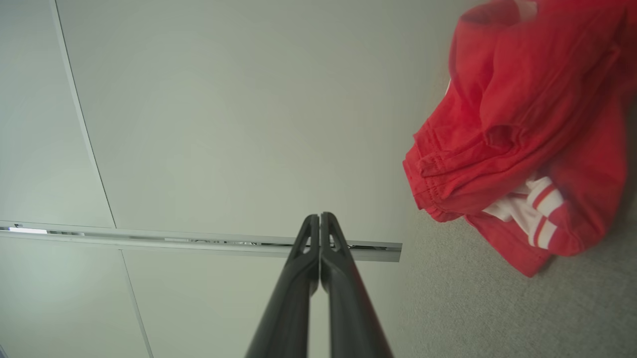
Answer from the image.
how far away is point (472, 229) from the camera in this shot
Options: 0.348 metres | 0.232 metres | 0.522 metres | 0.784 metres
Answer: 0.232 metres
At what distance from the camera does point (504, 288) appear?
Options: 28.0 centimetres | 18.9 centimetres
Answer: 18.9 centimetres
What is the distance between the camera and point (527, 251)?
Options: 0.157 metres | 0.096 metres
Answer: 0.157 metres
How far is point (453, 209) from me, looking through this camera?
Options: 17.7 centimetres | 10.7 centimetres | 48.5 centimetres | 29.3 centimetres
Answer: 17.7 centimetres
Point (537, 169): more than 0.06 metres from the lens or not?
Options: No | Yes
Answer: Yes
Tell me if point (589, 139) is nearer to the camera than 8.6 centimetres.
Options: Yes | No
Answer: No
